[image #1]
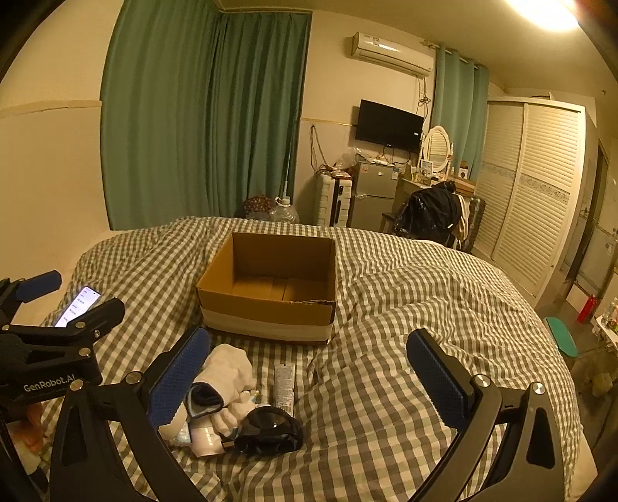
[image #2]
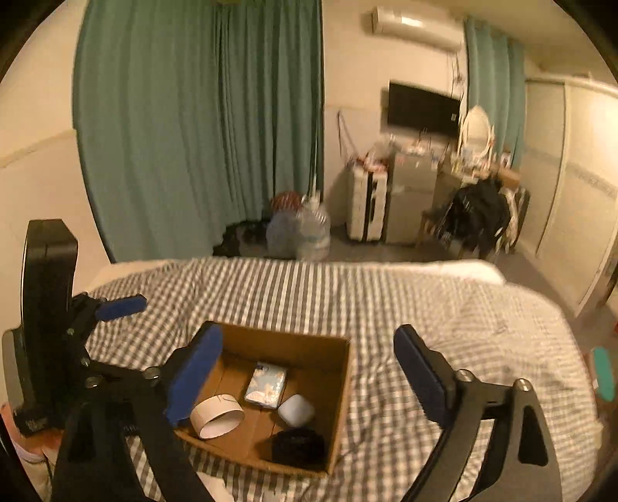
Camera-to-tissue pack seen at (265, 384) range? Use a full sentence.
In camera coordinates, the tissue pack seen at (265, 384) has a depth of 33.5 cm.
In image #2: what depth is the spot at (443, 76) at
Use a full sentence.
Along the camera's viewing axis, the spot at (443, 76) is 148.6 cm out.
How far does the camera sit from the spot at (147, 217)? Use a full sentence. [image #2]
In camera coordinates, the spot at (147, 217) has a depth of 102.3 cm.
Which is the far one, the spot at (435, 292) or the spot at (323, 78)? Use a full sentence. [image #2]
Ranking the spot at (435, 292) and the spot at (323, 78) by depth, the farther comes out as the spot at (323, 78).
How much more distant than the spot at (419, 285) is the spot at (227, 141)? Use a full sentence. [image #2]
Taking the spot at (419, 285) as the reference, the spot at (227, 141) is farther away by 141.5 cm.
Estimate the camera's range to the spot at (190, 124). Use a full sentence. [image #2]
The distance between the lens and the spot at (190, 124) is 132.1 cm.
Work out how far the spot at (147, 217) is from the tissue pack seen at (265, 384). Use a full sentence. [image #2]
The real-world distance between the spot at (147, 217) and the tissue pack seen at (265, 384) is approximately 111.2 cm.
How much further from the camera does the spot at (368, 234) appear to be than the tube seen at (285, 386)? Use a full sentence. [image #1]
From the viewpoint, the spot at (368, 234) is farther than the tube seen at (285, 386) by approximately 40.9 cm.
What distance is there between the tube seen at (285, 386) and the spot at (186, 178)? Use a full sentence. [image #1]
The straight-line distance between the tube seen at (285, 386) and the spot at (186, 178) is 187.9 cm.
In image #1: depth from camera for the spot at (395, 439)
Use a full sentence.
Along the camera's viewing axis, the spot at (395, 439) is 15.9 cm out.
